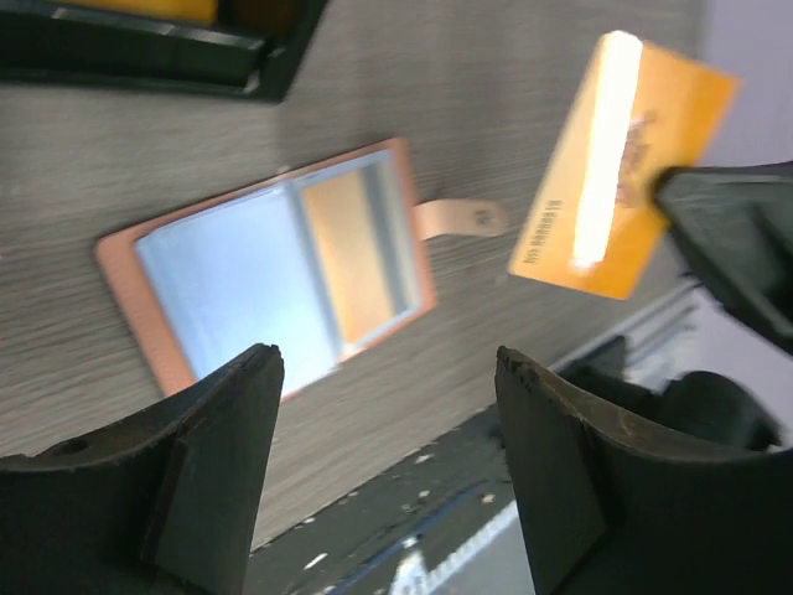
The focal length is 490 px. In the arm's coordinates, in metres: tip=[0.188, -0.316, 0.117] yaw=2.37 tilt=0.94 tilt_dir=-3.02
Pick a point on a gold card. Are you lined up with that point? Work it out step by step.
Gold card: pixel (648, 110)
Spot straight below the gripper: (249, 309)
Offset right in the picture ≈ 0.082 m
Offset up in the picture ≈ 0.077 m
Picture right, in the arm's axes = (cos(yaw), sin(yaw)) = (cos(2.37), sin(2.37)) = (-0.717, 0.697)
Picture up, in the arm's axes = (-sin(yaw), cos(yaw)) = (-0.697, -0.717)
Move = offset right × picture right + offset up × picture up = 0.082 × (-0.717, 0.697) + 0.077 × (-0.697, -0.717) = (-0.112, 0.002) m
Goal = tip + move = (0.188, -0.316) + (-0.112, 0.002) = (0.076, -0.314) m
Distance to move = √((-0.112)² + 0.002²) = 0.112 m
Lined up (within 0.02 m)? 0.112 ≥ 0.02, so no
